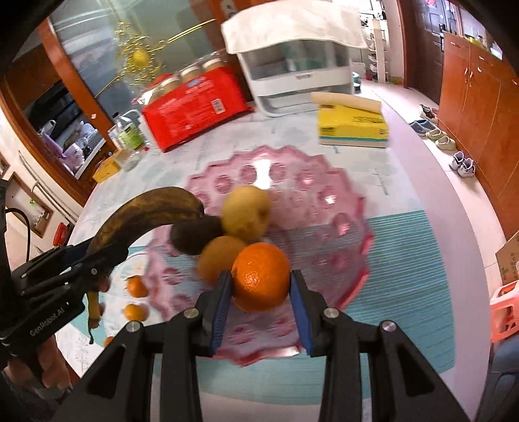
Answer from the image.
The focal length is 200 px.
Estimate the small orange @ (260, 270)'s real width, not how big it looks in the image. Roughly is fine. -> ~33 millimetres
Of the yellow fruit @ (246, 211) and the small orange @ (260, 270), which one is farther from the camera? -> the yellow fruit
